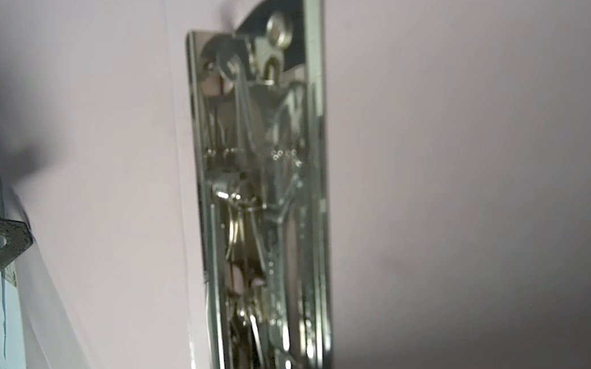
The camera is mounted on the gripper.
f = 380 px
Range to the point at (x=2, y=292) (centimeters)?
Somewhere near 29.9 cm.
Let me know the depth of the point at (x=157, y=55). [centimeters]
It's 10.0 cm away.
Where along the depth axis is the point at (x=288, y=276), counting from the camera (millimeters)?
84 mm, roughly.
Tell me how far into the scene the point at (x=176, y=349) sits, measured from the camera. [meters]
Somewhere near 0.115 m.
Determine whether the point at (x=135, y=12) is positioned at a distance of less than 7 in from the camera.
Yes.
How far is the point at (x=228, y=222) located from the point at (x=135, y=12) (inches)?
That's roughly 2.4 in.
